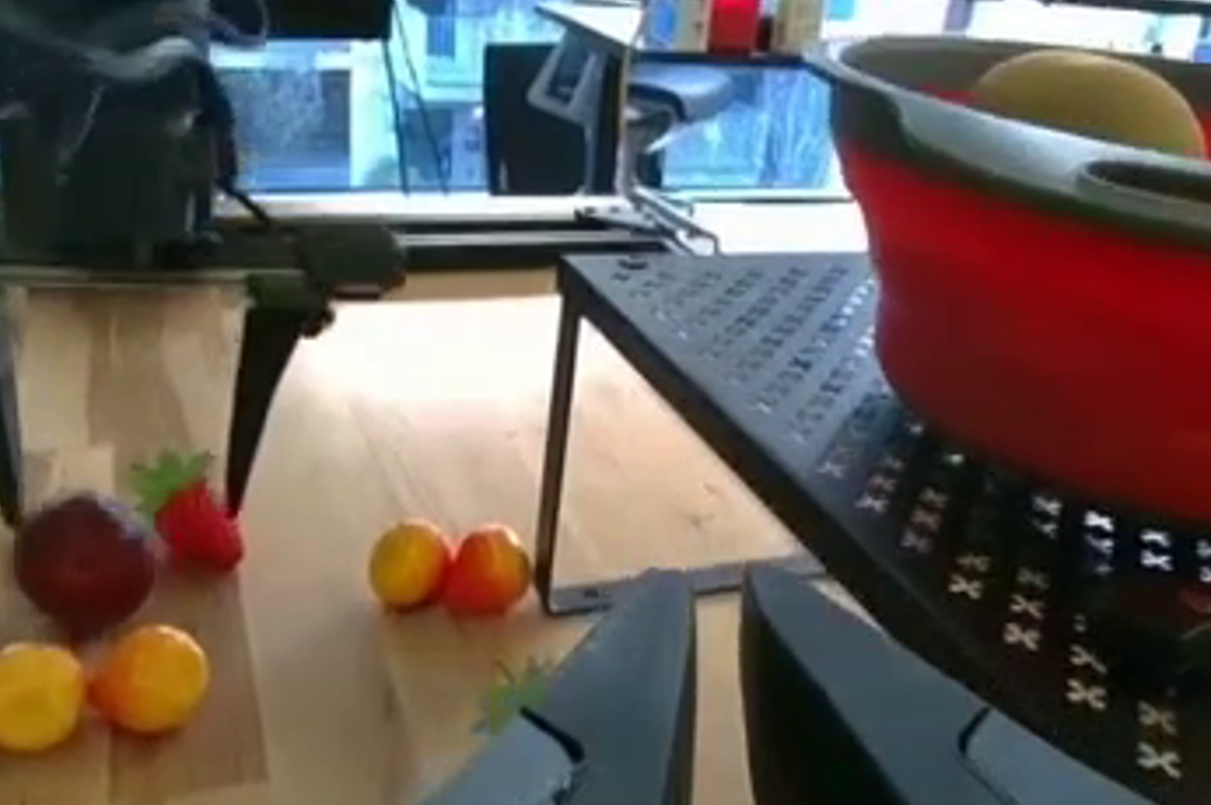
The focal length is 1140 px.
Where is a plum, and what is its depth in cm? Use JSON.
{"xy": [85, 561], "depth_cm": 36.6}
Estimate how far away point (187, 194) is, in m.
0.332
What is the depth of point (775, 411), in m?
0.272
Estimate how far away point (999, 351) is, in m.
0.222
